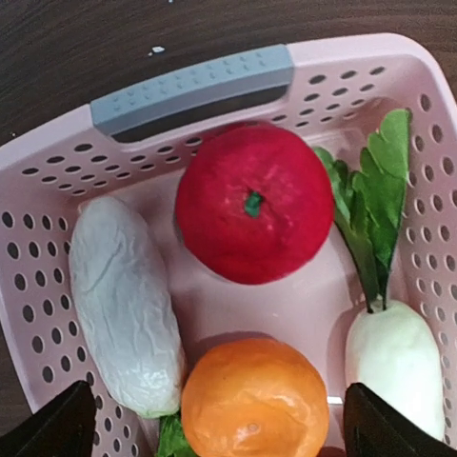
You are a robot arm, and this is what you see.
Q1. In a right-to-left scan of the image, is the white radish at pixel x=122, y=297 met before or after the midpoint?
A1. After

Q2. Which word wrongly describes where the white radish is relative to the red fruit at pixel x=255, y=202, right or left?
A2. Right

Q3. Is the strip of image to the left of the basket at pixel x=126, y=145 wider than the strip to its right?
A3. No

